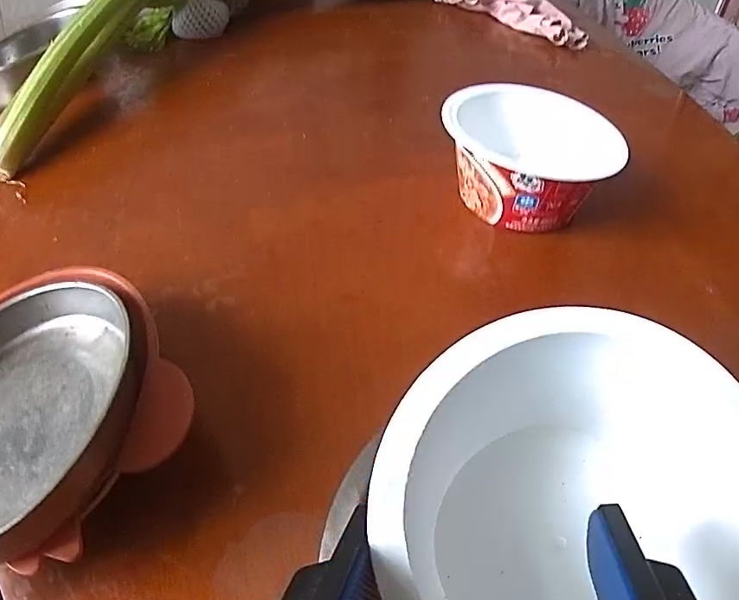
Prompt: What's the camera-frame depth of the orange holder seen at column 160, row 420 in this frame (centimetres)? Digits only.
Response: 18.5

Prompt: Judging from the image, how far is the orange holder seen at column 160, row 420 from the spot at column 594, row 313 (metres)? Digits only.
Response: 0.154

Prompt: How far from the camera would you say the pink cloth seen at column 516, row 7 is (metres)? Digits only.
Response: 0.556

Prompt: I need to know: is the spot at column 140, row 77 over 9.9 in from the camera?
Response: yes

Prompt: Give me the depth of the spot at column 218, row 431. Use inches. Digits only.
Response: 8.5

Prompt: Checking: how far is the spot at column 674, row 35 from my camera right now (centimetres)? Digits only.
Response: 104.5

